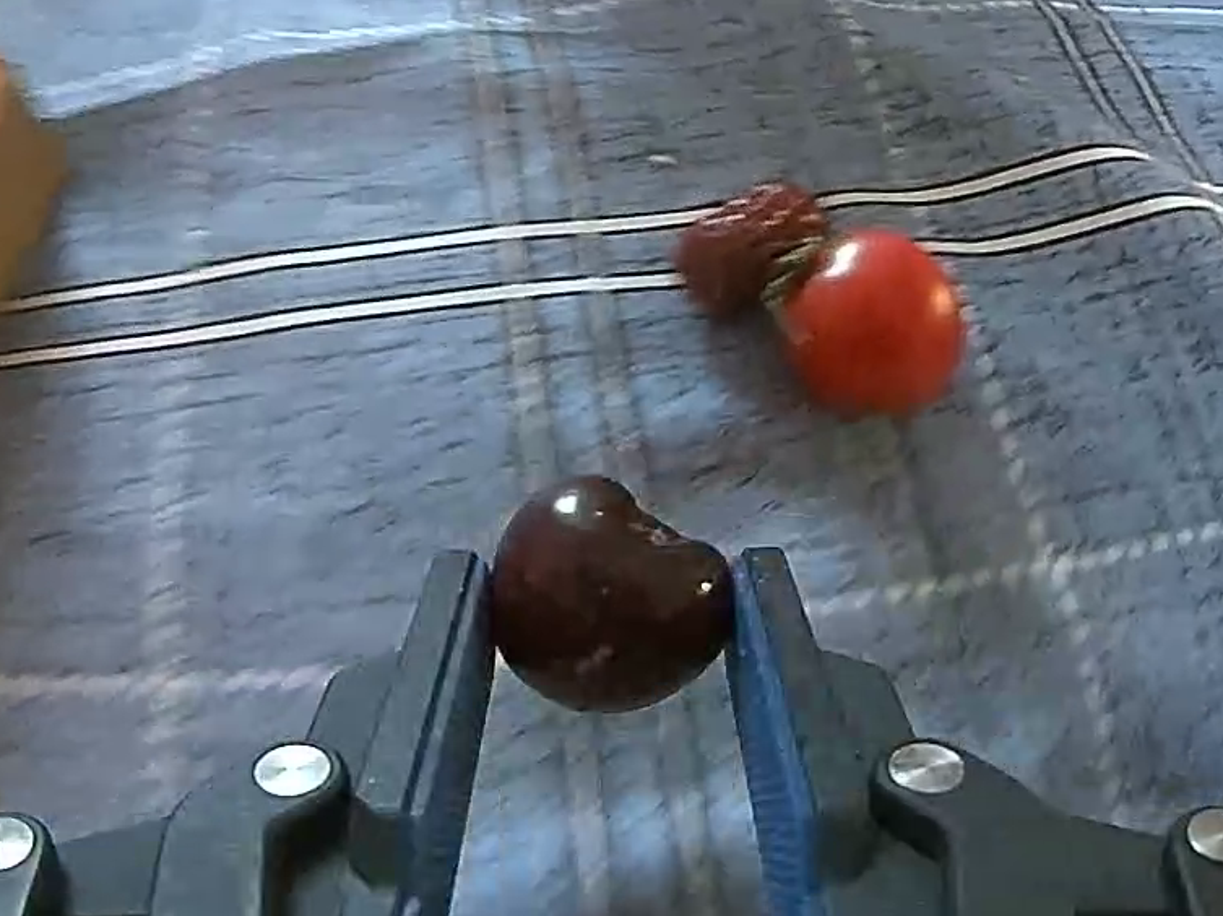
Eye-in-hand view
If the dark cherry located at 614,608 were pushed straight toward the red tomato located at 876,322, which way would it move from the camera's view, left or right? right
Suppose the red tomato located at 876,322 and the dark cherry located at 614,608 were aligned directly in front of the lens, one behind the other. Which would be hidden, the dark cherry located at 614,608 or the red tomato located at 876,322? the red tomato
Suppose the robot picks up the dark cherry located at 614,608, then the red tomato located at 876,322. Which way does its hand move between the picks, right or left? right
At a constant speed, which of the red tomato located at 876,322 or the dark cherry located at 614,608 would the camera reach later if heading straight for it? the red tomato
